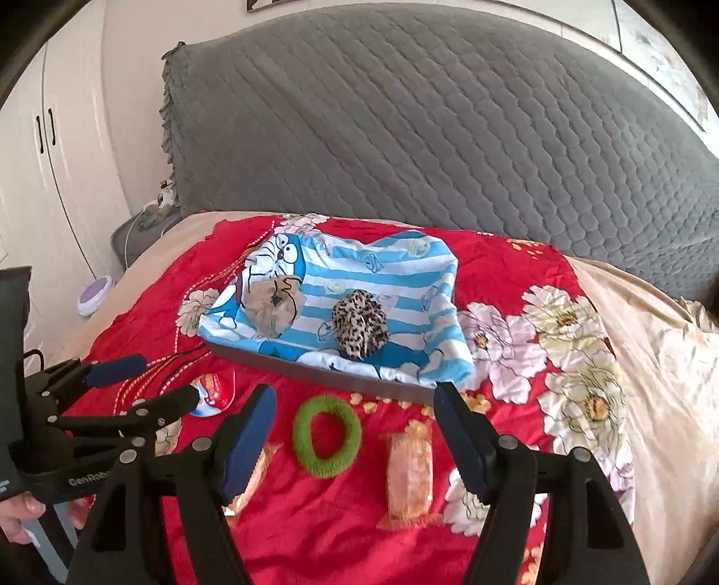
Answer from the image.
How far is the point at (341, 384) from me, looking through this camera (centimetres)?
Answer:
29.1 centimeters
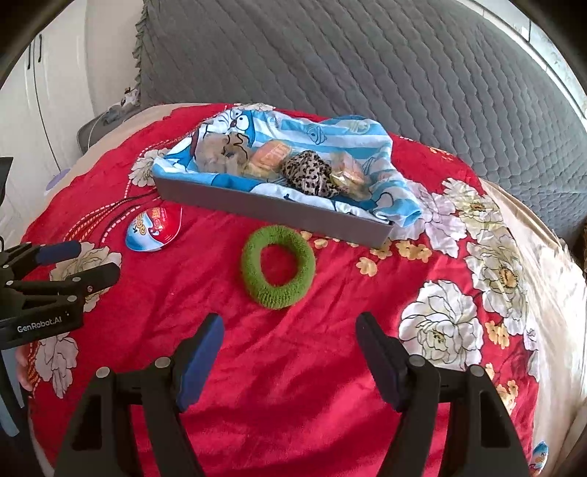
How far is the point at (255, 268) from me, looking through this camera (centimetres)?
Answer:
19.2 centimeters
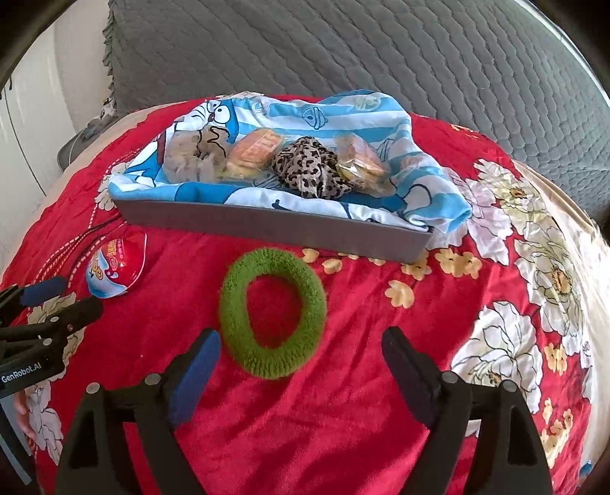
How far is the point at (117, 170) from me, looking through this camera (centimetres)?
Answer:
24.1 centimeters
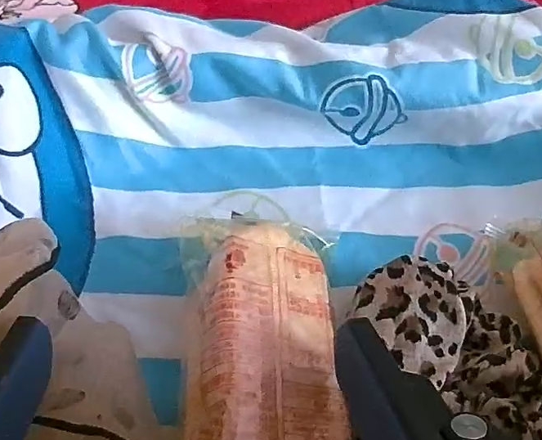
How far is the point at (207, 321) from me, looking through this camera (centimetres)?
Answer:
13.2 centimeters
